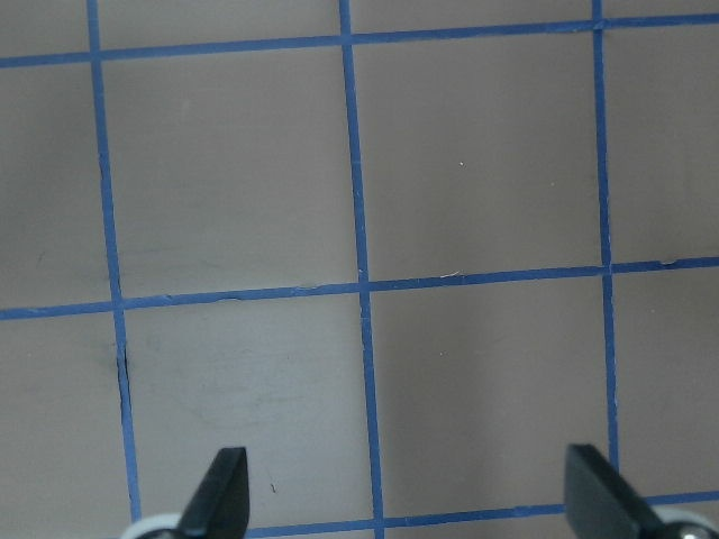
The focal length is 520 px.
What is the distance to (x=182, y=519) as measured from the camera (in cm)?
11.2

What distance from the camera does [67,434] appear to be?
1.676 ft

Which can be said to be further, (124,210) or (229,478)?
(124,210)

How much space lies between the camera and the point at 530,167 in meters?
0.51

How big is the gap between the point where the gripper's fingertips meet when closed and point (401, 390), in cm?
36.2

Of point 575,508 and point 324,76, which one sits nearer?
point 575,508

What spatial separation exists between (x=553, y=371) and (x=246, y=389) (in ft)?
1.00

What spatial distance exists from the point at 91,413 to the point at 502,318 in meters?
0.42

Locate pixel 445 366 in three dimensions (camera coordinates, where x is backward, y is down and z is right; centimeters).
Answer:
(-51.5, 9.7, 8.0)

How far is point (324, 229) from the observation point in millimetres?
507

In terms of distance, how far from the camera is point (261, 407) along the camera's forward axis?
0.51m

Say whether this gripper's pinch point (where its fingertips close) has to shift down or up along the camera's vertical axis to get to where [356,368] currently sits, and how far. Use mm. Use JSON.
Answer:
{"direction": "down", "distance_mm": 41}

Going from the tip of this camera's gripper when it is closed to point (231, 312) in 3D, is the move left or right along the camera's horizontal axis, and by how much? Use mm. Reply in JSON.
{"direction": "left", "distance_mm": 142}

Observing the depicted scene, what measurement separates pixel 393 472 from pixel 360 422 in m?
0.06

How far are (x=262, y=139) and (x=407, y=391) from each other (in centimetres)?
28.4

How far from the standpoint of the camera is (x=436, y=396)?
51.7cm

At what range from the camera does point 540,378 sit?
1.698 feet

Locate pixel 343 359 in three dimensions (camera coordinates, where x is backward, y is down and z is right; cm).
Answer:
(-51.3, 9.0, -2.1)

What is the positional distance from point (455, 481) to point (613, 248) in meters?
0.28

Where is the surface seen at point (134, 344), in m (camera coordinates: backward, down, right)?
(-0.508, 0.074, -0.225)

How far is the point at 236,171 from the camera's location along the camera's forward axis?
50.2cm

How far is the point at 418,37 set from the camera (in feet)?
1.64

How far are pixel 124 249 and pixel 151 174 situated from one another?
78 mm

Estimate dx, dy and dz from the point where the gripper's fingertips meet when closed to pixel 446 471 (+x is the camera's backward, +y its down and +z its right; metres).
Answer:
(-0.360, 0.144, 0.070)
